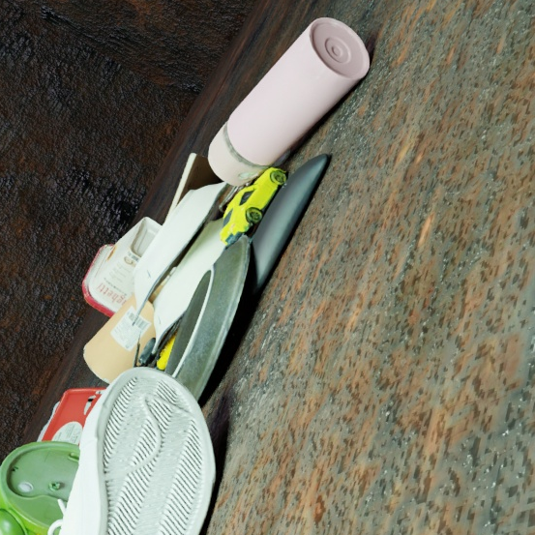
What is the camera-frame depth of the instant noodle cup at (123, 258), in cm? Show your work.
Opposite edges: (146, 217), (98, 311)
True size across the line of sight: about 14.7 cm
Size in the image = sqrt((146 - 98)^2 + (311 - 217)^2) = 106 px
Focal length: about 890 px
Depth = focal length * true size / size in the image = 890 * 14.7 / 106 = 123.4 cm
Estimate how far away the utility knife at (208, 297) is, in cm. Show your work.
Opposite edges: (251, 240), (167, 374)
True size across the line of sight: about 16.2 cm
Size in the image = sqrt((251 - 167)^2 + (374 - 240)^2) = 158 px
Depth = focal length * true size / size in the image = 890 * 16.2 / 158 = 91.3 cm
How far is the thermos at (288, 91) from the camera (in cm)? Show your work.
Opposite edges: (354, 32), (214, 173)
True size across the line of sight: about 19.1 cm
Size in the image = sqrt((354 - 214)^2 + (173 - 32)^2) = 199 px
Depth = focal length * true size / size in the image = 890 * 19.1 / 199 = 85.4 cm
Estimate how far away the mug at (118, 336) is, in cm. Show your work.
Opposite edges: (153, 302), (90, 370)
True size across the line of sight: about 11.4 cm
Size in the image = sqrt((153 - 90)^2 + (370 - 302)^2) = 93 px
Depth = focal length * true size / size in the image = 890 * 11.4 / 93 = 109.1 cm
